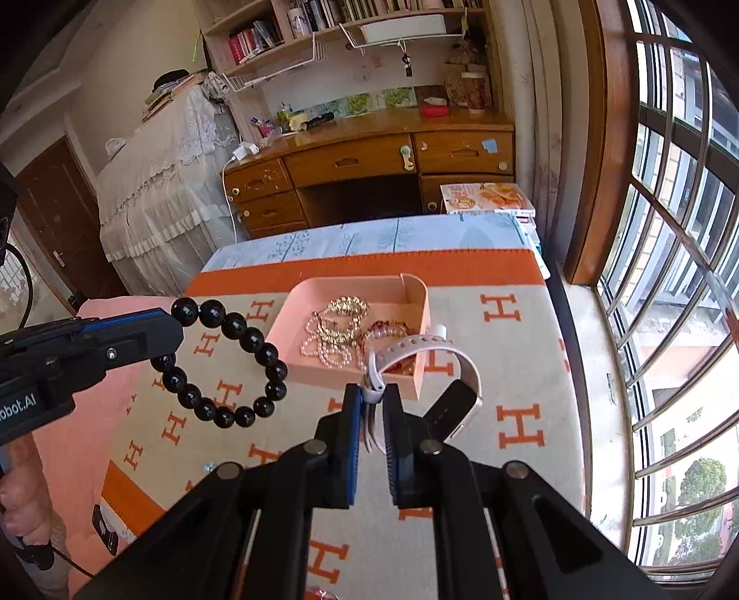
What's the z-distance of the point at column 183, row 202 from the camera?
Answer: 40.8 inches
What's the camera's distance to the point at column 491, row 450?
Answer: 8.7 inches
For this image, is the point at column 554, row 266 less than 20 inches away from the camera?
Answer: no
